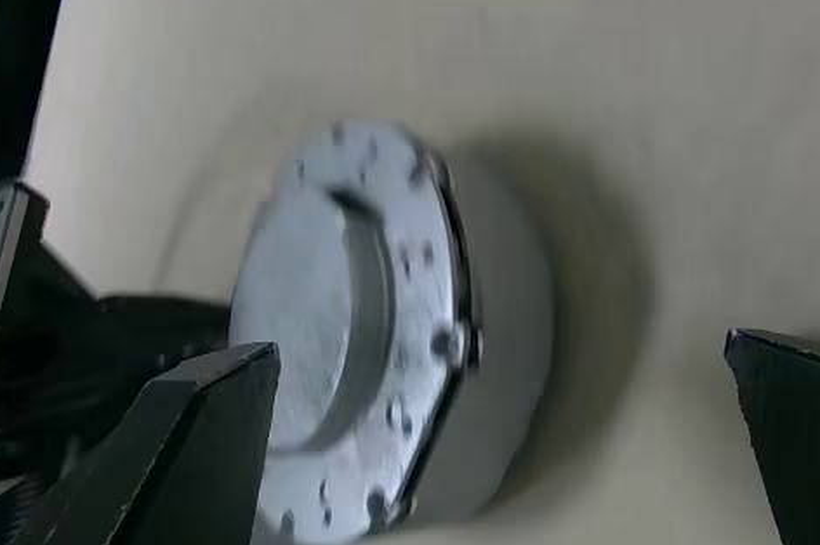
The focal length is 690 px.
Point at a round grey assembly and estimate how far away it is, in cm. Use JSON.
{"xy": [395, 280], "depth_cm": 12.9}
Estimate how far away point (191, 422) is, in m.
0.071
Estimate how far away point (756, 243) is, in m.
0.115
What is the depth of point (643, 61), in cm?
13.7
